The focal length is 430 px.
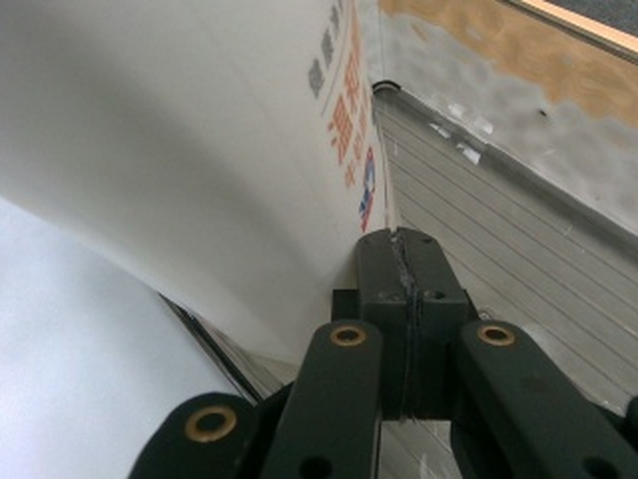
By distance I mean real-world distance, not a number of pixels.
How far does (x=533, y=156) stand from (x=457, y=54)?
0.191 ft

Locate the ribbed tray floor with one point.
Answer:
(533, 270)

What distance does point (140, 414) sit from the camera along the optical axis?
0.603 feet

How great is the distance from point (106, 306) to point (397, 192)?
148 mm

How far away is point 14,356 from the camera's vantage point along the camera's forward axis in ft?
0.684

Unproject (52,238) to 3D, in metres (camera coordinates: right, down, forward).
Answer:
(-0.138, -0.001, 0.238)

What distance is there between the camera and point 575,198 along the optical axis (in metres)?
0.187

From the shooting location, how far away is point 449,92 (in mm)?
212

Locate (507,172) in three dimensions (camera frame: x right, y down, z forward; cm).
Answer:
(9.1, -3.2, 20.1)

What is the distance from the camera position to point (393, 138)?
8.81 inches

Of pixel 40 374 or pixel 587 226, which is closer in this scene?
pixel 587 226

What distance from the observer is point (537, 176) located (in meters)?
0.196

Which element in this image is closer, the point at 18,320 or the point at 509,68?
the point at 509,68

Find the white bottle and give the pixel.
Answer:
(132, 128)

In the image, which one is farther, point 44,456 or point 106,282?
point 106,282

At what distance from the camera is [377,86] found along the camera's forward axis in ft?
0.797

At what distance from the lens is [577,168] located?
17.8cm

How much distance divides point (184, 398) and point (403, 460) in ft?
0.300
